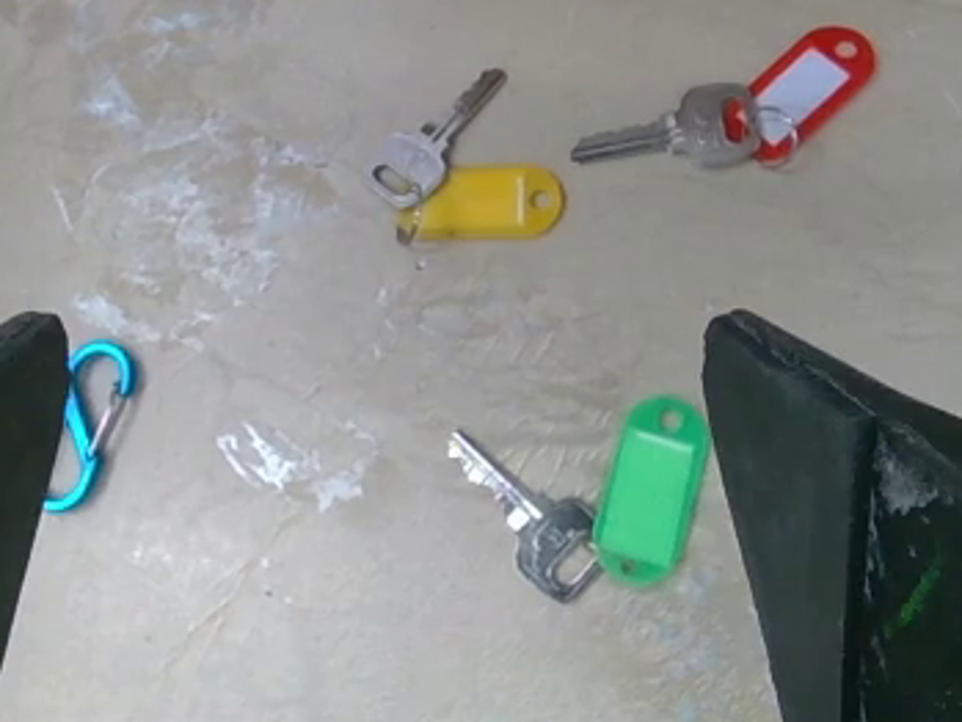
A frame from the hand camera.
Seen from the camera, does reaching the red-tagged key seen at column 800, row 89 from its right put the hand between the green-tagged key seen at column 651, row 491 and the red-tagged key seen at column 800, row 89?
No

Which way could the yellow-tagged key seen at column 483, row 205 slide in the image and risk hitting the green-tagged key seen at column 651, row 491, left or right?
Right

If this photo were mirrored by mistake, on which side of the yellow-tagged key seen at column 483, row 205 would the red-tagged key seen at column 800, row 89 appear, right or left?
Left

